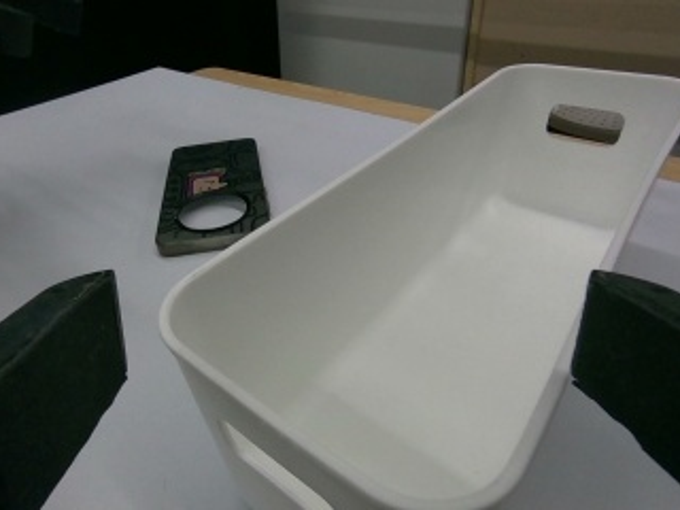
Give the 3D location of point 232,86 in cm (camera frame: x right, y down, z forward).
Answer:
(-14.4, -22.7, 60.9)

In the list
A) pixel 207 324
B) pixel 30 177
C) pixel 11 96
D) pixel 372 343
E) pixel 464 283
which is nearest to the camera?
pixel 207 324

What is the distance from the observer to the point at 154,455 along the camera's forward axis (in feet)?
0.620

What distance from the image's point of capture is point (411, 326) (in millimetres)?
244

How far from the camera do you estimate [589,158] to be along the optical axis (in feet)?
0.961

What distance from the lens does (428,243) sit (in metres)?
0.274

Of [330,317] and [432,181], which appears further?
[432,181]

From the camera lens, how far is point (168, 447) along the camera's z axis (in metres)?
0.192

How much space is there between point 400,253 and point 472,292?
5.1cm

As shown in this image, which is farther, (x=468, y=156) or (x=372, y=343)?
(x=468, y=156)

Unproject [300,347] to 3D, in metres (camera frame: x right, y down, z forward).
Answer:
(-0.017, 0.040, 0.197)

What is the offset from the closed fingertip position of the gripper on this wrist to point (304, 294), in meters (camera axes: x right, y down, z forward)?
(-0.015, 0.009, 0.073)

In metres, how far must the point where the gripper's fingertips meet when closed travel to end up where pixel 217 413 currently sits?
0.052

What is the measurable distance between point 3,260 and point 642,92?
0.412 metres

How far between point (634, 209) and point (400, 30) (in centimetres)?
153.9

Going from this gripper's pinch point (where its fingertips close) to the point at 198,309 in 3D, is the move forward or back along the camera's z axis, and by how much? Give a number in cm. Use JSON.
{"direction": "forward", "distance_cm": 2.6}

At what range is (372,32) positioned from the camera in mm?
1568

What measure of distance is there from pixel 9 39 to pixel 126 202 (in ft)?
0.482

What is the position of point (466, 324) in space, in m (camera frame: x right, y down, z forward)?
(0.065, 0.036, 0.245)

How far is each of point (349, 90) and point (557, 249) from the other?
156.3 cm

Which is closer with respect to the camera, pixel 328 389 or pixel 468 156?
pixel 328 389

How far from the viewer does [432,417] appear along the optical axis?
202mm

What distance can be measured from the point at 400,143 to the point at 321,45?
1653 mm

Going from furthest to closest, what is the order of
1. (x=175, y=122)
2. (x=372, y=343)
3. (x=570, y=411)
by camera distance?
(x=175, y=122)
(x=372, y=343)
(x=570, y=411)

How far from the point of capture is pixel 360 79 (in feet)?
5.502

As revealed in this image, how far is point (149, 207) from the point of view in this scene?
14.09 inches

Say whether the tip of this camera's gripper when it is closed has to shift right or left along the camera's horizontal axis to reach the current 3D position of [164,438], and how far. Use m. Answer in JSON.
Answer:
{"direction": "left", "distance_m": 0.077}
